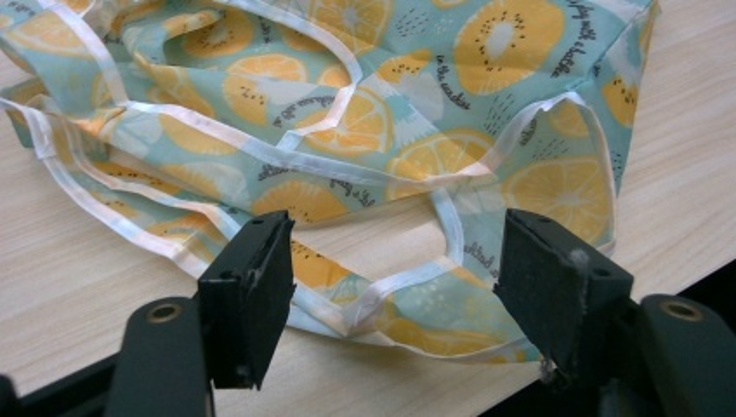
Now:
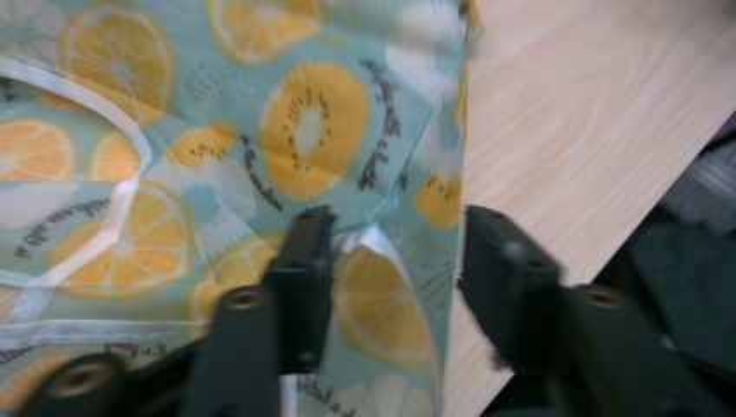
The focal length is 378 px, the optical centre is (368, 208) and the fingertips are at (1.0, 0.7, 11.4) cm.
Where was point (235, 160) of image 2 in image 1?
[428, 75]
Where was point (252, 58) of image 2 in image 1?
[454, 1]
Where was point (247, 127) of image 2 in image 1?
[442, 48]
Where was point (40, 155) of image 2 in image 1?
[285, 74]
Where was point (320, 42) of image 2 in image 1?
out of view
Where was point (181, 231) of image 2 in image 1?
[383, 124]
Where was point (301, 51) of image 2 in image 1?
out of view
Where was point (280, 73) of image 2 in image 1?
[480, 5]
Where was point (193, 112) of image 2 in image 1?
[398, 45]
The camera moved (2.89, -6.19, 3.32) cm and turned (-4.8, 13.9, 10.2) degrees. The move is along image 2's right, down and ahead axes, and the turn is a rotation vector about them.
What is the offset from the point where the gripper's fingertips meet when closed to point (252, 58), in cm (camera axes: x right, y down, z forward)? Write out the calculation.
Same point in image 1: (454, 1)
Lens distortion: small
Without the rotation = (454, 1) rotated by (4.8, -13.9, -10.2) degrees = (321, -43)
Shift in y = -43 − 58 = -101 px
Pixels from centre = -43 − 208 = -251 px
Depth = (focal length × move down − pixels from centre × move ahead) / shift = (378 × (-6.19) − (-251) × 3.32) / (-101) = (-2339.82 − (-833.32)) / (-101) = -1506.5 / (-101) = 14.9 cm
Right of the camera = (x − centre x) × depth / focal length = (252 − 368) × 14.9 / 378 = -4.6 cm
Down from the camera = (y − centre y) × depth / focal length = (58 − 208) × 14.9 / 378 = -5.9 cm
Offset = (right, down, depth) − fingertips = (-4.6, -5.9, 14.9) − (1.0, 0.7, 11.4) = (-5.6, -6.6, 3.5) cm
Between the fingers? no
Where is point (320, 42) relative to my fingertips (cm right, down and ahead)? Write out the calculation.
Same point in image 1: out of view, so can't triangulate
Depth ≈ 14.4 cm
Right of the camera = (x − centre x) × depth / focal length = (320 − 368) × 14.4 / 378 = -1.8 cm
Down from the camera = (y − centre y) × depth / focal length = (42 − 208) × 14.4 / 378 = -6.3 cm
Offset = (right, down, depth) − fingertips = (-1.8, -6.3, 14.4) − (1.0, 0.7, 11.4) = (-2.8, -7.0, 3.0) cm
Between the fingers? no
